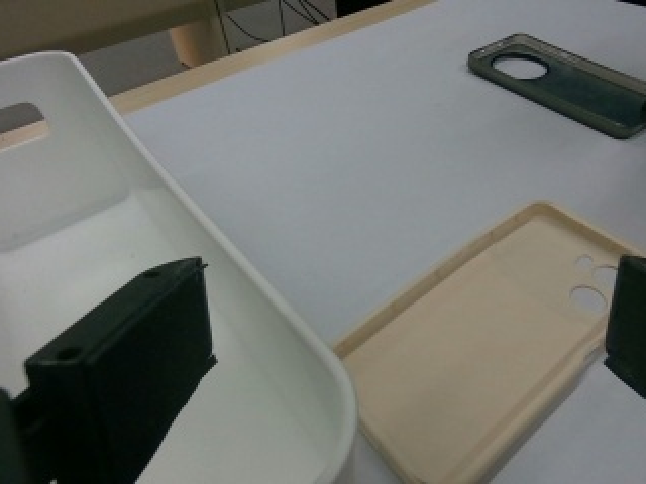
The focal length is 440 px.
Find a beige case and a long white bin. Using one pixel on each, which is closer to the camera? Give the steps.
Beige case: pixel (467, 357), depth ≈ 20.4 cm
Long white bin: pixel (71, 214), depth ≈ 28.4 cm
Comparison: 20.4 < 28.4
Closer to the camera: beige case
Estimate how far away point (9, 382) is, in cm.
20.6
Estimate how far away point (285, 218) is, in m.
0.28
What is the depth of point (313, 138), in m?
0.34
